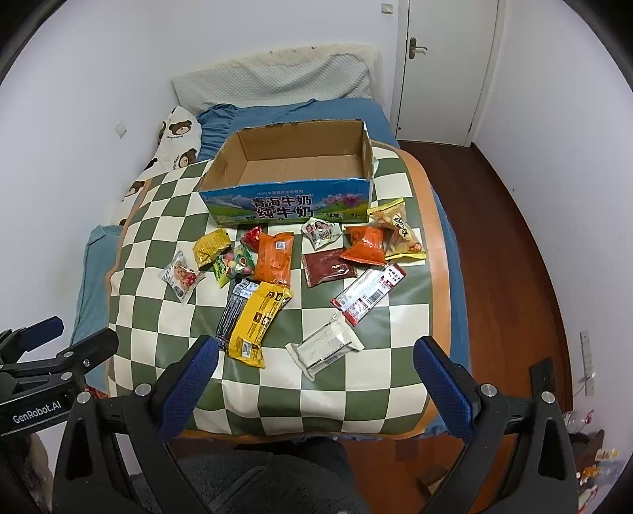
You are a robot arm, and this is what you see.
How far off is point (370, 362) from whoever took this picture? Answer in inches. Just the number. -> 15.2
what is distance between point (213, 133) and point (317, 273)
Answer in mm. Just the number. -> 1334
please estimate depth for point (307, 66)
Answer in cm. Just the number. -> 118.5
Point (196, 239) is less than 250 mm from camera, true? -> no
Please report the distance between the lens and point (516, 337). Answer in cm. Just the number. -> 102.1
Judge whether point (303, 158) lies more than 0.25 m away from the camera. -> yes
